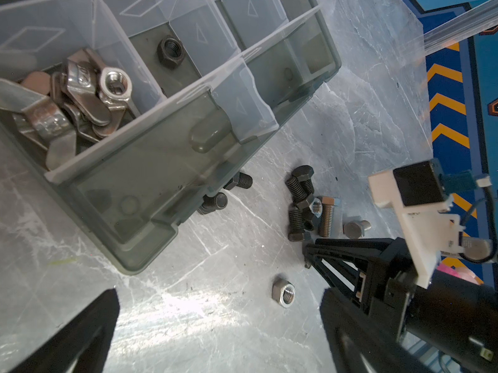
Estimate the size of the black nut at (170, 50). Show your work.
Actual size: about 2.5 cm
Edges: (163, 65), (177, 39)
Size in the image = sqrt((177 - 163)^2 + (65 - 39)^2) = 30 px
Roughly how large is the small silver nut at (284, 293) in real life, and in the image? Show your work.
Actual size: about 2.8 cm
Edges: (273, 285), (293, 299)
Size in the image = sqrt((293 - 273)^2 + (299 - 285)^2) = 24 px
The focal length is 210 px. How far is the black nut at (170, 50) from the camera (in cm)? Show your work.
Depth = focal length * actual size / size in the image = 210 * 2.5 / 30 = 17.5 cm
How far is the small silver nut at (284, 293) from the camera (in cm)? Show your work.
Depth = focal length * actual size / size in the image = 210 * 2.8 / 24 = 24.5 cm
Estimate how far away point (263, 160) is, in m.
0.242
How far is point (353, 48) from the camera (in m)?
0.366
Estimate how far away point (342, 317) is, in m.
0.084
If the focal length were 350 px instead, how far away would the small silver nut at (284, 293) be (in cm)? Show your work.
Depth = focal length * actual size / size in the image = 350 * 2.8 / 24 = 40.8 cm
